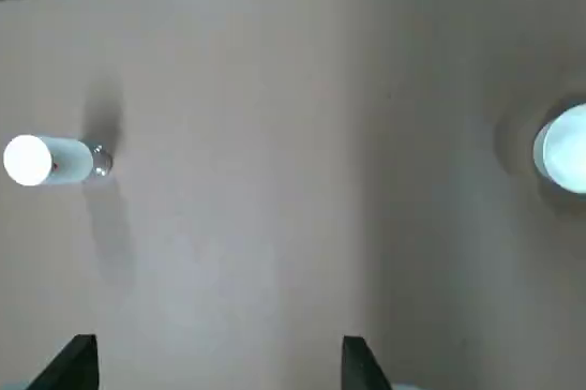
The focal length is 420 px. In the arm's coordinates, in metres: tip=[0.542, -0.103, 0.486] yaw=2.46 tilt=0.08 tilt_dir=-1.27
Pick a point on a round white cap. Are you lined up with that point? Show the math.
Round white cap: pixel (27, 159)
Spot straight below the gripper: (267, 214)
Error right in the picture ≈ -0.273 m
Error up in the picture ≈ 0.082 m
Picture right, in the arm's axes = (cos(yaw), sin(yaw)) = (cos(2.46), sin(2.46)) = (-0.777, 0.630)
Picture up, in the arm's axes = (-sin(yaw), cos(yaw)) = (-0.630, -0.777)
Move = error right × picture right + error up × picture up = -0.273 × (-0.777, 0.630) + 0.082 × (-0.630, -0.777) = (0.160, -0.236) m
New position = tip + move = (0.542, -0.103) + (0.160, -0.236) = (0.702, -0.339) m
Distance to move = √(0.160² + (-0.236)²) = 0.285 m
Lined up (within 0.02 m)? 0.285 ≥ 0.02, so no
